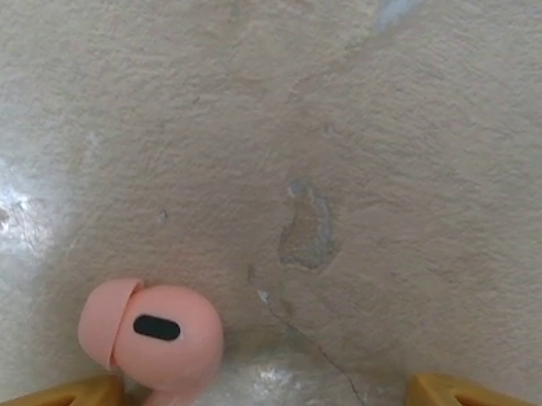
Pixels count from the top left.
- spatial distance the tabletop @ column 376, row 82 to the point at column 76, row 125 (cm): 4.4
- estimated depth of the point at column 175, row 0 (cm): 7.5
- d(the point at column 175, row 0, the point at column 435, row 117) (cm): 4.1
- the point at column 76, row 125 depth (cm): 8.0
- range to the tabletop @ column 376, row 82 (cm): 7.8
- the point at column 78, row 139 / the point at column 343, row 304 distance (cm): 4.9
